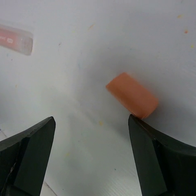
[request] Work out how far the orange eraser block near <132, 95> is from the camera's viewpoint. Round it.
[reply] About 0.14m.
[request] Order the point at <160, 151> and the point at <117, 183> by distance to the camera: which is closest?
[reply] The point at <160, 151> is closest.
[request] Camera distance of the point at <185, 49>? Round it.
[reply] The camera is 0.12m from the point at <185, 49>.
[request] From this vantage point, how far off is the point at <32, 135>? Round it.
[reply] 0.10m.
[request] What distance is the point at <195, 145> from the camera at? Round it.
[reply] Approximately 0.13m.
[request] How far is the orange eraser block near <132, 95> away from the point at <32, 135>? Round it.
[reply] I'd say 0.08m.
[request] Please report the distance between the lens and the point at <165, 114>. Round it.
[reply] 0.14m or so.
[request] From this vantage point, how far off is the point at <174, 89>? Round it.
[reply] I'd say 0.13m.
